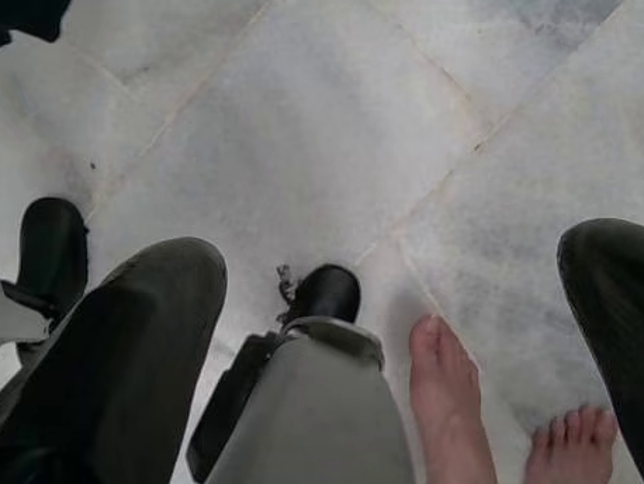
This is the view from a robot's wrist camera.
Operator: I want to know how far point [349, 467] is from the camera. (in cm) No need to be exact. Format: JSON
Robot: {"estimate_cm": 16}
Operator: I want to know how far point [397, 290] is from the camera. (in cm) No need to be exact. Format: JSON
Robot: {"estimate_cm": 62}
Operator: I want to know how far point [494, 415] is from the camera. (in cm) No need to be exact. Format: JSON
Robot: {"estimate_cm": 62}
